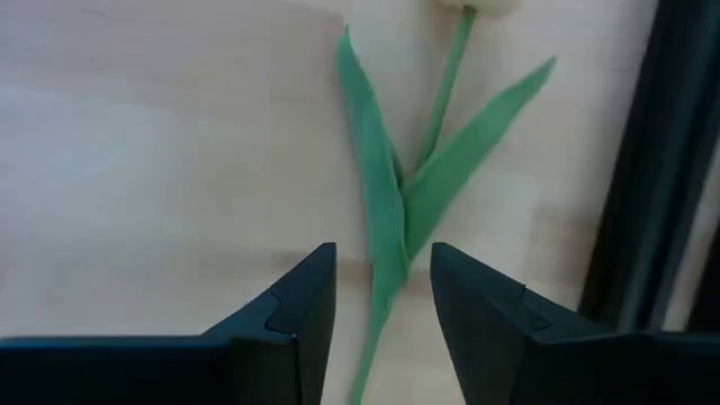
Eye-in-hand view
(1) pointing at the leaf at 439,181: required horizontal and vertical move
Solution: 2.0 cm to the right, 1.4 cm up
(2) How far in the gripper's pointing direction does the leaf at 439,181 lie beyond the fingertips?
Solution: approximately 3.4 cm
